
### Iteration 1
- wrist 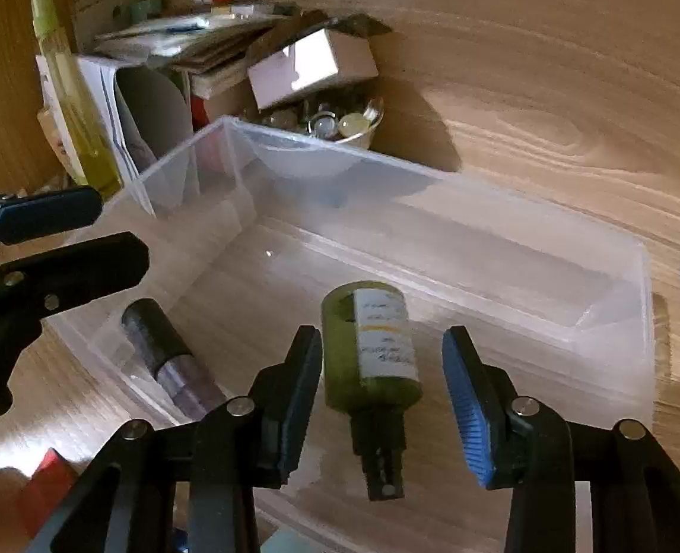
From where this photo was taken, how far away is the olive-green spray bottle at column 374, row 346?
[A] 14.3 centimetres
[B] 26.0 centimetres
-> [A] 14.3 centimetres
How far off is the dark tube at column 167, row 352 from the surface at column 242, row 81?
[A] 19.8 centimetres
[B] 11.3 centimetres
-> [A] 19.8 centimetres
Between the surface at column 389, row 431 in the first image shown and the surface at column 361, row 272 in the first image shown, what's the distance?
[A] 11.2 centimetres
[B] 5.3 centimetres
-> [A] 11.2 centimetres
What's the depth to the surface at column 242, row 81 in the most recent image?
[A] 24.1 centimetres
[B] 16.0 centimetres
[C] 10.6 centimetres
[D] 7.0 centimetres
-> [A] 24.1 centimetres

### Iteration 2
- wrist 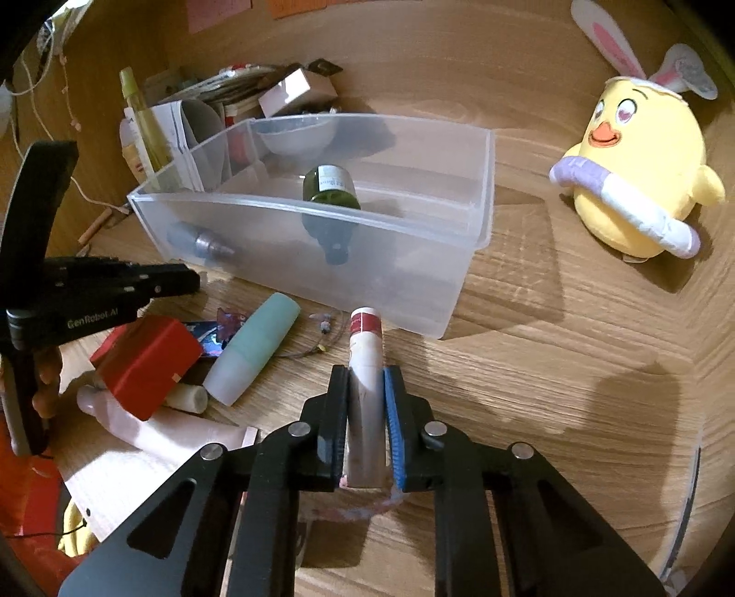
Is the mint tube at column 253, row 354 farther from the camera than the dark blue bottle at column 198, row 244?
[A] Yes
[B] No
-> [B] No

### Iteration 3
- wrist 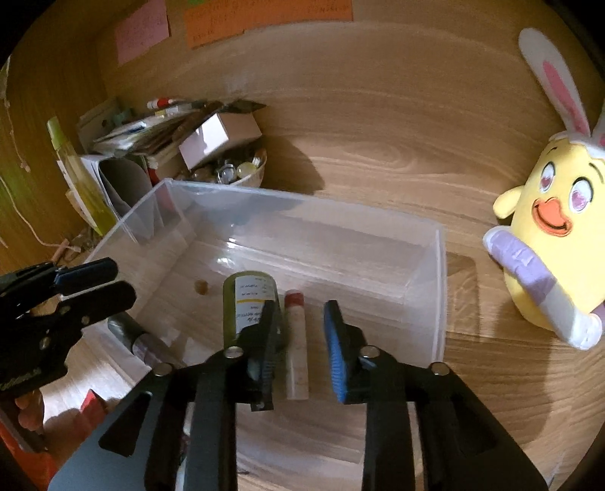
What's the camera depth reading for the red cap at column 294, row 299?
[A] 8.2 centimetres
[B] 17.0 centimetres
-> [B] 17.0 centimetres
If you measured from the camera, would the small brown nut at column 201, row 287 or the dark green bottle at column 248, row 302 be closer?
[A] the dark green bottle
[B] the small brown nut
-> [A] the dark green bottle
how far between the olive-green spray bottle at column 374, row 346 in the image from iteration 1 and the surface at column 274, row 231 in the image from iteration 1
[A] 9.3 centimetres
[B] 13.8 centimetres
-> [B] 13.8 centimetres
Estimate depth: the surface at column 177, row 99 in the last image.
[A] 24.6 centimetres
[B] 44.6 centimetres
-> [A] 24.6 centimetres
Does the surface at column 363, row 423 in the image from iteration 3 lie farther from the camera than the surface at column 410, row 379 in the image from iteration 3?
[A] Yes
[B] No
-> [A] Yes
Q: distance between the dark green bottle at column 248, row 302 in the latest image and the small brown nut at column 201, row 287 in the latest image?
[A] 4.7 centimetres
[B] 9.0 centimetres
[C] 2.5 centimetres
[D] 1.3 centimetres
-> [B] 9.0 centimetres
